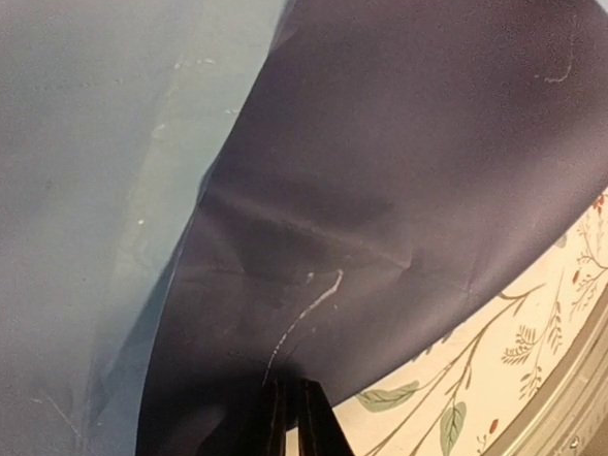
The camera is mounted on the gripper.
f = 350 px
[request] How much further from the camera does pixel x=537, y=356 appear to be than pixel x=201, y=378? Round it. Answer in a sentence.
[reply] I'd say 2 inches.
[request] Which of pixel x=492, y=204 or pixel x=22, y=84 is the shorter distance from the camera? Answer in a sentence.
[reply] That's pixel x=22, y=84.
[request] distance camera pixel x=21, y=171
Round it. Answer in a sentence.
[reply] It's 3 inches away.
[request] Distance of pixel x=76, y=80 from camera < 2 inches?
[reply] no
